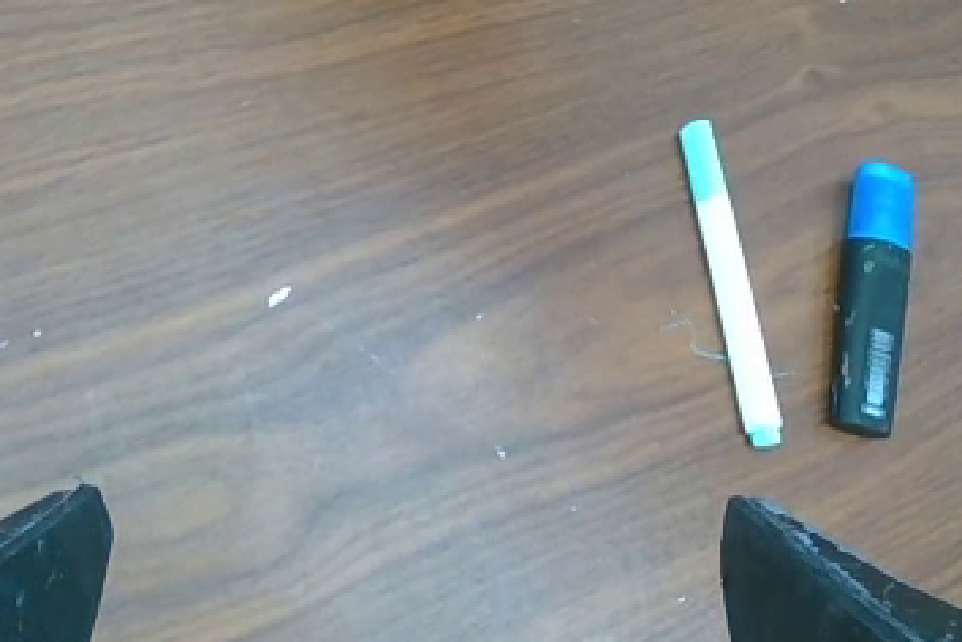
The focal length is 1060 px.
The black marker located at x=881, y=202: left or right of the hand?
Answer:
right
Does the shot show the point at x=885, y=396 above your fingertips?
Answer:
yes
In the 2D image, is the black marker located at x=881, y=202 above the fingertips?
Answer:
yes
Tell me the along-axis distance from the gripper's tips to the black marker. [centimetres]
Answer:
22.8
